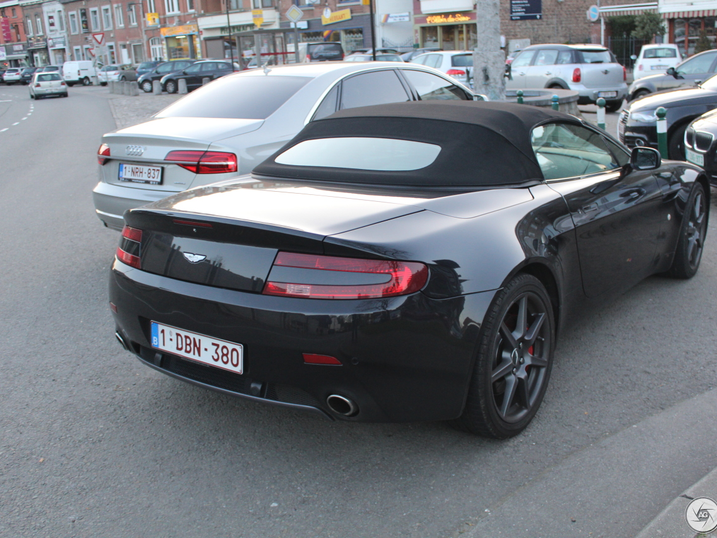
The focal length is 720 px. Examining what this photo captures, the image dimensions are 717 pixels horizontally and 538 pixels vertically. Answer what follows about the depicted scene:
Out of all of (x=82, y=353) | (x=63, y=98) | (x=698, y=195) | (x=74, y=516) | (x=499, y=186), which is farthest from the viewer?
(x=63, y=98)

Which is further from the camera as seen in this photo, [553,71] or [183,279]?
[553,71]

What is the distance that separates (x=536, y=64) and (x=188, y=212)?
17.3 meters

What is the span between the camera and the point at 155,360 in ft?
10.2

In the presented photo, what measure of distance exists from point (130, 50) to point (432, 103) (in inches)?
2882

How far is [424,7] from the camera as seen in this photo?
4457 centimetres

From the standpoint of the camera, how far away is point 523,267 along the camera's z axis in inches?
118

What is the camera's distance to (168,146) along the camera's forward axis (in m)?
5.20

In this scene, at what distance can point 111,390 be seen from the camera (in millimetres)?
3705

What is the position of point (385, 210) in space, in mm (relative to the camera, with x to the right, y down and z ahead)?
(109, -234, 2858)

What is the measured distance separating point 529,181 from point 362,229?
1.13 m

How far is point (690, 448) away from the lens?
2954 millimetres

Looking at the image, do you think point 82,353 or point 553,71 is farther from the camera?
point 553,71

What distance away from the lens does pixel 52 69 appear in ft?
176

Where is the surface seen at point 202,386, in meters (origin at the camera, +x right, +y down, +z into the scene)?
(-0.64, 0.48, 2.94)

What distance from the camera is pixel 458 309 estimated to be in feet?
8.78

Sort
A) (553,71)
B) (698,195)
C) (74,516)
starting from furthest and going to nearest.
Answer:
1. (553,71)
2. (698,195)
3. (74,516)

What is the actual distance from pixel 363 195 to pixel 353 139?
69cm

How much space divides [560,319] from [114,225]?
3.60 meters

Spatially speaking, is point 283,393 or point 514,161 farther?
point 514,161

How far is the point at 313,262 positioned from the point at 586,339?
89.8 inches

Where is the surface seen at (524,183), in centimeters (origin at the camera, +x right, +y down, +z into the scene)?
(79, -41, 340)

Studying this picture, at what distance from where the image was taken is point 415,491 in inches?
108
